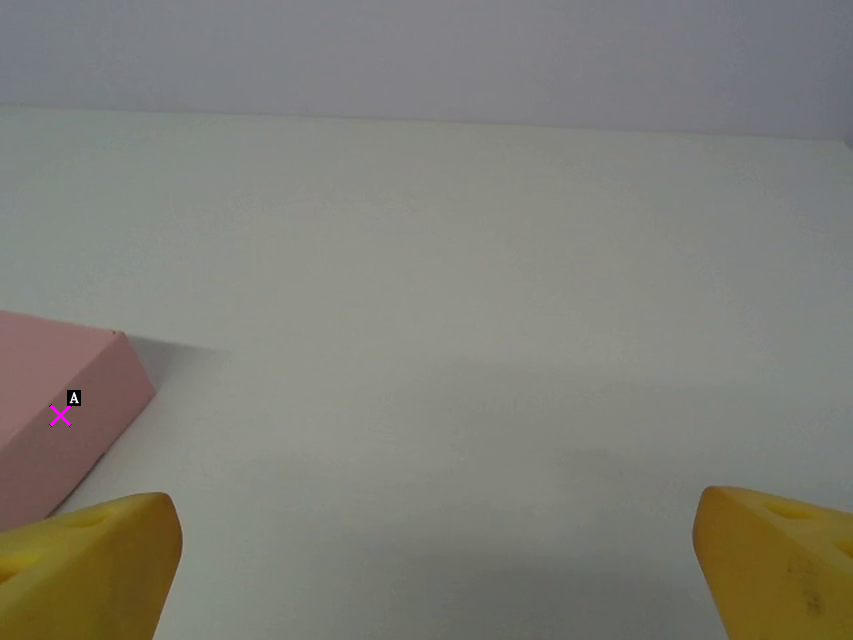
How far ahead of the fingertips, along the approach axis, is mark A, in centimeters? 9.6
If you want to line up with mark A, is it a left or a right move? left
